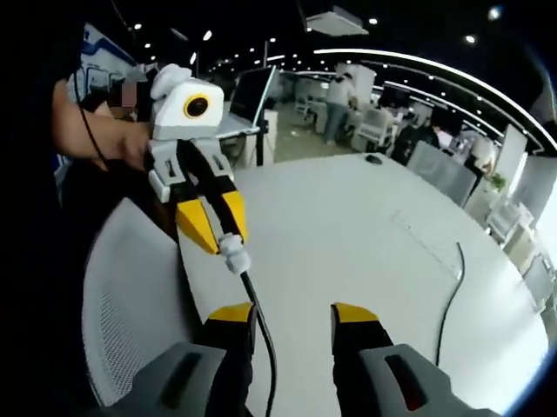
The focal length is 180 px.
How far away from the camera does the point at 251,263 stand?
1.169 ft

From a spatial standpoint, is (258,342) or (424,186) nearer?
(258,342)

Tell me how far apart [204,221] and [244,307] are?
8.0 cm

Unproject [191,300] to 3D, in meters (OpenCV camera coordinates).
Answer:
(-0.176, 0.156, 0.282)

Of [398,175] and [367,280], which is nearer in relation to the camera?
[367,280]

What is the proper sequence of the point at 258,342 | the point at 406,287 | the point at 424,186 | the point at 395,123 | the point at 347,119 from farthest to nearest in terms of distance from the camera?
the point at 347,119, the point at 395,123, the point at 424,186, the point at 406,287, the point at 258,342

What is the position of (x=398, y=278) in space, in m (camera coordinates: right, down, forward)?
(0.254, 0.143, 0.348)

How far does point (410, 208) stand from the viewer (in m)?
0.592

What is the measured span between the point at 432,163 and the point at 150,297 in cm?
133.3

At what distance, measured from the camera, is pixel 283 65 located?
4237 millimetres

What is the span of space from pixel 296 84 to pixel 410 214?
17.992 feet

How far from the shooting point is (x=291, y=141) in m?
3.389

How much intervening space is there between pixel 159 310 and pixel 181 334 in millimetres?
53

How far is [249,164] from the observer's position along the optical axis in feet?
7.257

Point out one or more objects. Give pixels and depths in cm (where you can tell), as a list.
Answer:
- gland (233, 254): 13.5 cm
- cable (265, 334)

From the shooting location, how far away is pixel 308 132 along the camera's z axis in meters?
4.086

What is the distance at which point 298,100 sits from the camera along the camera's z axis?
4.496m

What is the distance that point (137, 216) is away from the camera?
263 millimetres
